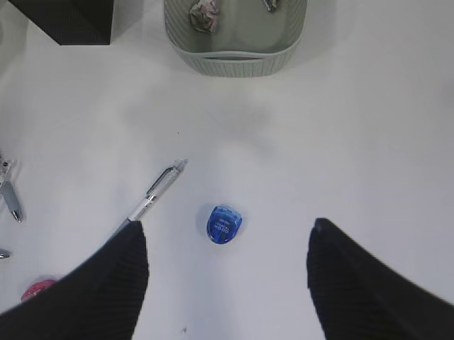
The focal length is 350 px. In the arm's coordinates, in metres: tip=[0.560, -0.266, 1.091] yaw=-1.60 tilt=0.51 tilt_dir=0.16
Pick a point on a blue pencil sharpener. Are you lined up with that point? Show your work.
Blue pencil sharpener: at (224, 222)
Spot straight below the gripper: (246, 195)
Error right in the image ≈ -0.026 m
Error up in the image ≈ -0.030 m
Image right, in the arm's axes = (cos(yaw), sin(yaw)) = (cos(-1.60), sin(-1.60)) = (-0.029, -1.000)
Image up, in the arm's axes = (-sin(yaw), cos(yaw)) = (1.000, -0.029)
Move = error right × image right + error up × image up = -0.026 × (-0.029, -1.000) + (-0.030) × (1.000, -0.029) = (-0.029, 0.027) m
Goal = tip + move = (0.560, -0.266) + (-0.029, 0.027) = (0.531, -0.239) m
Length of the move = √((-0.029)² + 0.027²) = 0.040 m
Lined up (within 0.02 m)? 0.040 ≥ 0.02, so no
